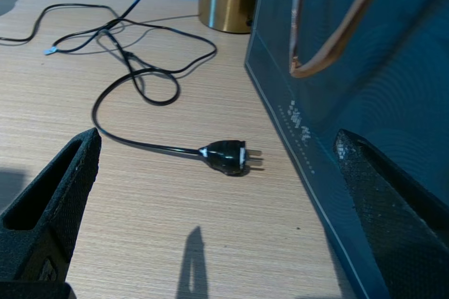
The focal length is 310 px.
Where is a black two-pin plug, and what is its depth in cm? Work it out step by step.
Position in the image: (227, 155)
Endpoints: (229, 140), (231, 175)
Apparent size = sqrt((231 - 229)**2 + (175 - 140)**2) = 35 px
Physical size ~ 3.4 cm
Depth = focal length * physical size / apparent size = 310 * 3.4 / 35 = 30.1 cm
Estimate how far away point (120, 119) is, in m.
0.342
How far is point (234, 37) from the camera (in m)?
0.485
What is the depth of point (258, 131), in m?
0.344
